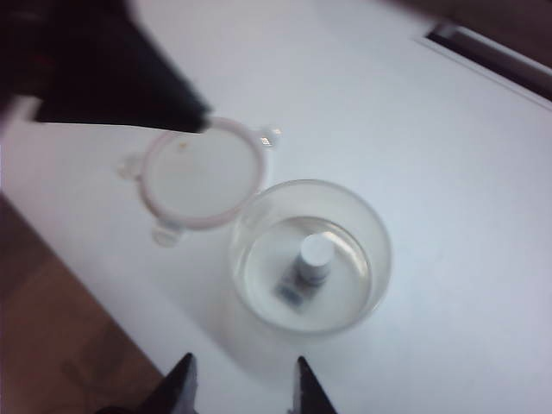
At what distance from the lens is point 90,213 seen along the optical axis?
485 millimetres

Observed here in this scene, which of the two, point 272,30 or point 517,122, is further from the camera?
point 272,30

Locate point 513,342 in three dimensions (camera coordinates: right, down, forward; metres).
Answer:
(0.227, 0.134, 0.385)

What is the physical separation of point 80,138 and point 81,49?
0.41 m

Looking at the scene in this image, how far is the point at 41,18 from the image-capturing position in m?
0.16

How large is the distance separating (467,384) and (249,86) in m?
0.45

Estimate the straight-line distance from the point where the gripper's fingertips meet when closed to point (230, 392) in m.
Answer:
0.32

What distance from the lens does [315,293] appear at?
0.42m

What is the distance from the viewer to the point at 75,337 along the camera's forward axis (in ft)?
3.82

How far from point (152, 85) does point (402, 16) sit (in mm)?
524

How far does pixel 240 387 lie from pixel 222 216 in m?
0.19

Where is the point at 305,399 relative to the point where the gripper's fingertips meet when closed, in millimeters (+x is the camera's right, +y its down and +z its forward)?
(14, 4, -13)

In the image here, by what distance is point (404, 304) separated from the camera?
40.8 centimetres

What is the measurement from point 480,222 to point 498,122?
0.15m

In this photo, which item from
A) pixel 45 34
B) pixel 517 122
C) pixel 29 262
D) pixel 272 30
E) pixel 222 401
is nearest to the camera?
pixel 45 34

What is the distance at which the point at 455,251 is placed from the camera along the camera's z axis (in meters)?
0.43

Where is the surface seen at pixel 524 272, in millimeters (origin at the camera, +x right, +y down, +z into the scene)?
(257, 71, 415)

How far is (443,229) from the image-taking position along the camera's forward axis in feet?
1.45

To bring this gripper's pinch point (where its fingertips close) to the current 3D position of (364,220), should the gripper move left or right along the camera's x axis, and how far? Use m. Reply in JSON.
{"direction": "right", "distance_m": 0.091}

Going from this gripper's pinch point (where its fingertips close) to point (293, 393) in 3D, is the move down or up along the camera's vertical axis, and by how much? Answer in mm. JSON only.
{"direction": "down", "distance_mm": 142}

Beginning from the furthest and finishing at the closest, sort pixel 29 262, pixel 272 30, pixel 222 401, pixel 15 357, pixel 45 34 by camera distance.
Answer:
pixel 29 262 → pixel 15 357 → pixel 272 30 → pixel 222 401 → pixel 45 34

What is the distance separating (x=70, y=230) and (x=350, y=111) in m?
0.39

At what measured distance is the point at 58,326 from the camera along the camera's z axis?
118.4cm

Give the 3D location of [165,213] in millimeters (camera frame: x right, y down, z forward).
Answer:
(-139, 9, 471)

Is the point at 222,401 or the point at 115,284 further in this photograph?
the point at 115,284

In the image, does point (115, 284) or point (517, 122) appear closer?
point (115, 284)

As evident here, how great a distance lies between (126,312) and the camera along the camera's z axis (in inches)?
16.72
